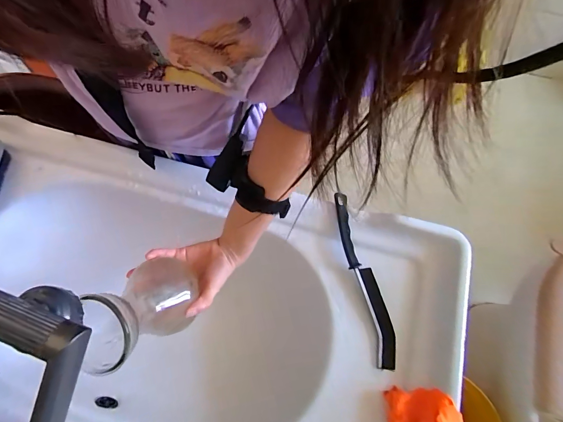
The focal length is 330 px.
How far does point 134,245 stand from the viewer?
55.1 centimetres

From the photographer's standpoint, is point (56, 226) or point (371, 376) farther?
point (56, 226)

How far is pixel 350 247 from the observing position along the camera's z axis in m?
0.459

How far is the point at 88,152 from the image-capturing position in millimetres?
515

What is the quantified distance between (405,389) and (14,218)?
0.585m

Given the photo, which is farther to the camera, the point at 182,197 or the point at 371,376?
the point at 182,197

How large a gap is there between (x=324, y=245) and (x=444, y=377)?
0.675 feet

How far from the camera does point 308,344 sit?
43.7cm

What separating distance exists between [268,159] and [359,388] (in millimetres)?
302

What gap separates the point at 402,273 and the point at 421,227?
0.223ft

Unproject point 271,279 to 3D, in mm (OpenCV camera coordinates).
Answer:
(-16, 103, 500)

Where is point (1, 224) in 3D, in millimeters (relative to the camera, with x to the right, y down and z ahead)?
(-417, 20, 470)

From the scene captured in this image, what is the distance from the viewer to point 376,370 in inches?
16.65

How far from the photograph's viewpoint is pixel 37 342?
195 millimetres

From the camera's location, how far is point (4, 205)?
0.480 m

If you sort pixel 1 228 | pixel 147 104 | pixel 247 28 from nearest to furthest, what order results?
1. pixel 247 28
2. pixel 147 104
3. pixel 1 228

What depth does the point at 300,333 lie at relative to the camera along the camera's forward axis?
449 mm

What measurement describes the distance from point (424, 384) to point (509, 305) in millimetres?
688

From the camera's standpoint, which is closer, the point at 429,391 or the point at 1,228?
the point at 429,391

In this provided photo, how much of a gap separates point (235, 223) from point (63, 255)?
0.290 m

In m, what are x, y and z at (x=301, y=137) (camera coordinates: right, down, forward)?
(0.018, -0.068, 0.310)

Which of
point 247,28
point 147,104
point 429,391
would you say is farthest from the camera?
point 429,391

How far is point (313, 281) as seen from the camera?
0.464 m
